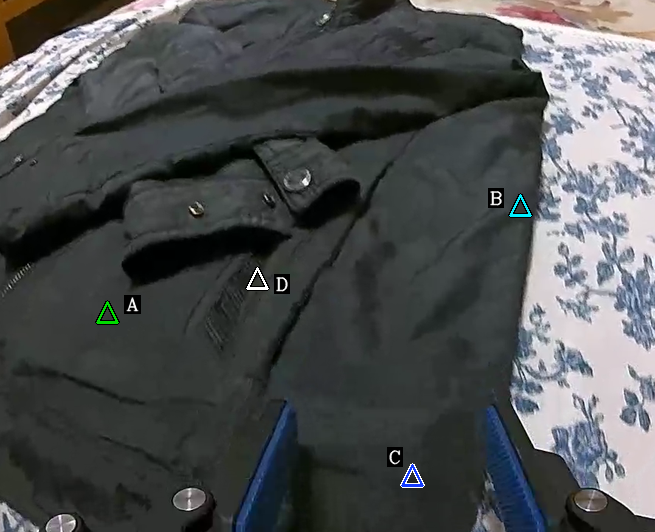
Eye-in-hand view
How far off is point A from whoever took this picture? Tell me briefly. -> Estimated at 17.4 cm.
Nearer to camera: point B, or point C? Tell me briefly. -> That would be point C.
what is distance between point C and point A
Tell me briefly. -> I'd say 13.4 cm.
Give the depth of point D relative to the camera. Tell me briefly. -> 17.5 cm or so.
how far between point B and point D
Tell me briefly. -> 11.6 cm
